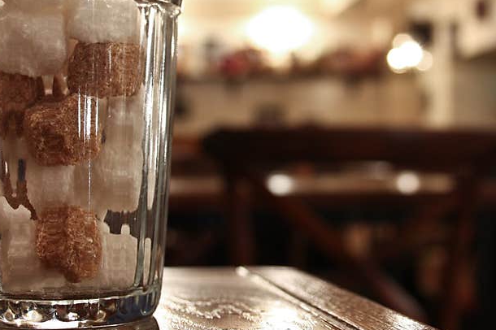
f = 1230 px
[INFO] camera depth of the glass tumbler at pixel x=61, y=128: 13.5 inches
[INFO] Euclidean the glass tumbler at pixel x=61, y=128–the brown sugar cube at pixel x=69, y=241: 1.3 inches
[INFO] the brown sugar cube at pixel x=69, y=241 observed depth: 13.6 inches
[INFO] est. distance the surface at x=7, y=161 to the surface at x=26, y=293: 1.5 inches
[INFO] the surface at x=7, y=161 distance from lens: 13.9 inches
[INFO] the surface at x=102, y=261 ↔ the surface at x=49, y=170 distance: 1.2 inches
